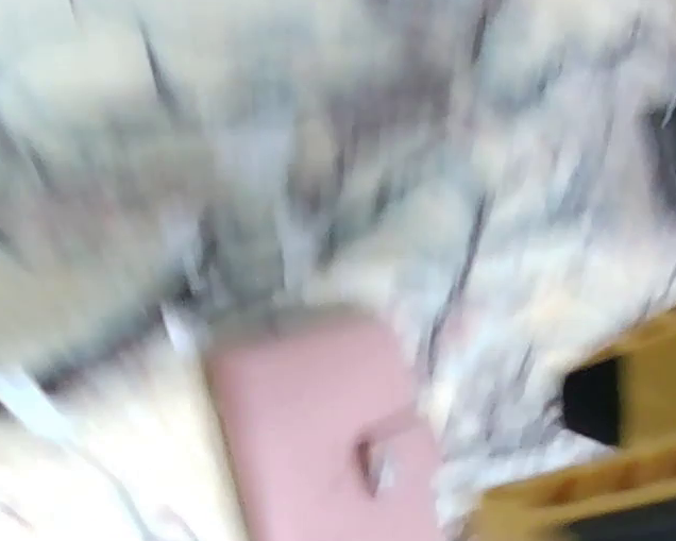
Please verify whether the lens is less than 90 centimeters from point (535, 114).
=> Yep.
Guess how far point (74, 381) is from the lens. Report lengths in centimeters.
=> Approximately 19.9 centimeters.
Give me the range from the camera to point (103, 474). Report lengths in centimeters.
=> About 19.7 centimeters from the camera.
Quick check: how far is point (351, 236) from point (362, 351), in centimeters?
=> ~4.4 centimeters
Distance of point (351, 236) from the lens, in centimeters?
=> 27.4 centimeters, roughly.
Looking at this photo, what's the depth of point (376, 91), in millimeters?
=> Approximately 302 millimeters.
